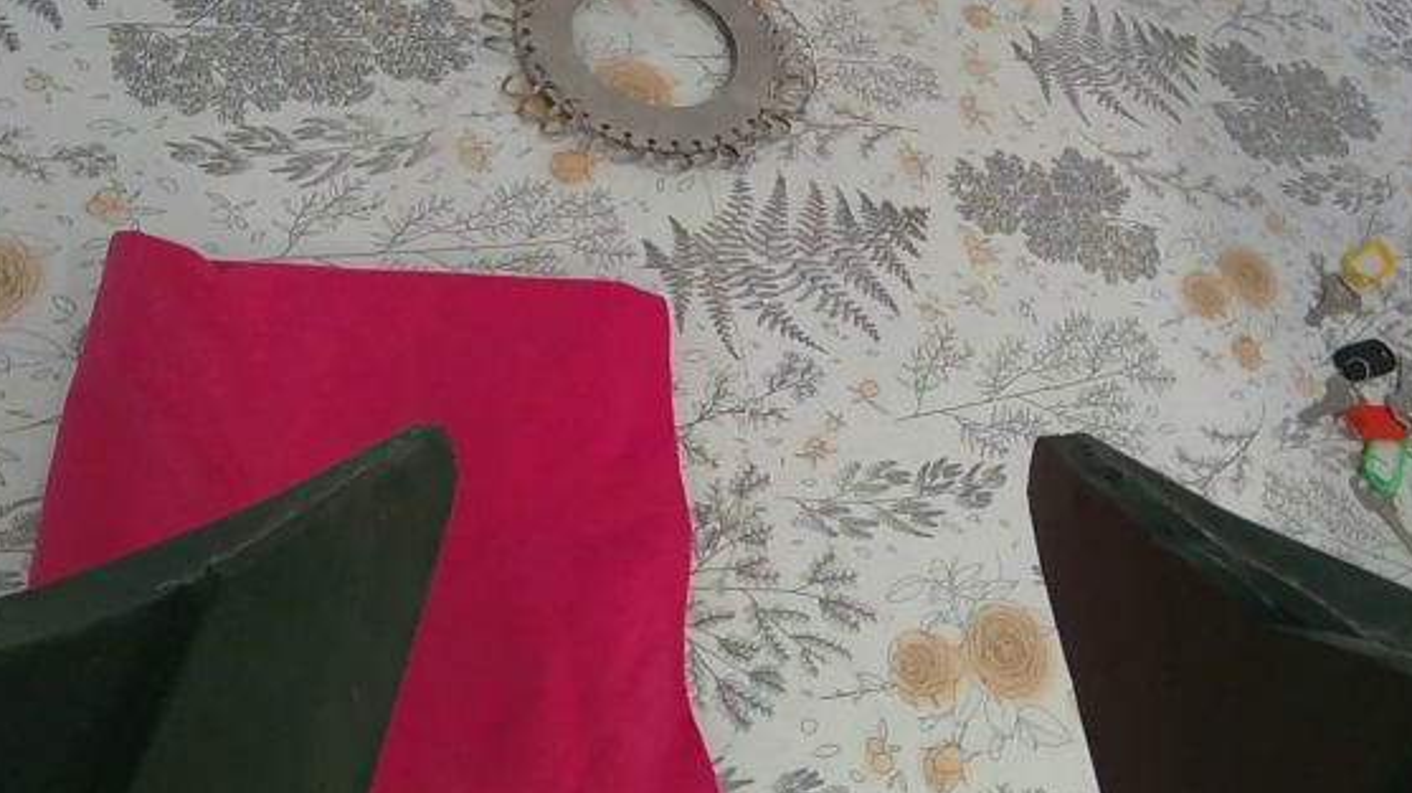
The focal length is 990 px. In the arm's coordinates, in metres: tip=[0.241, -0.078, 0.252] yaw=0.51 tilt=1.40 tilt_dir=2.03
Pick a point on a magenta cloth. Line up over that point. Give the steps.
Magenta cloth: at (543, 786)
Spot straight below the gripper: (552, 695)
Gap right in the picture ~ 0.000 m
Gap up in the picture ~ -0.029 m
Picture right, in the arm's axes = (cos(yaw), sin(yaw)) = (cos(0.51), sin(0.51)) = (0.873, 0.488)
Picture up, in the arm's axes = (-sin(yaw), cos(yaw)) = (-0.488, 0.873)
Move = gap right * picture right + gap up * picture up = 0.000 * (0.873, 0.488) + (-0.029) * (-0.488, 0.873) = (0.014, -0.025) m
Goal = tip + move = (0.241, -0.078) + (0.014, -0.025) = (0.255, -0.103) m
Length of the move = sqrt(0.014**2 + (-0.025)**2) = 0.029 m
Lined up to begin with (within 0.02 m)? 0.029 >= 0.02, so no
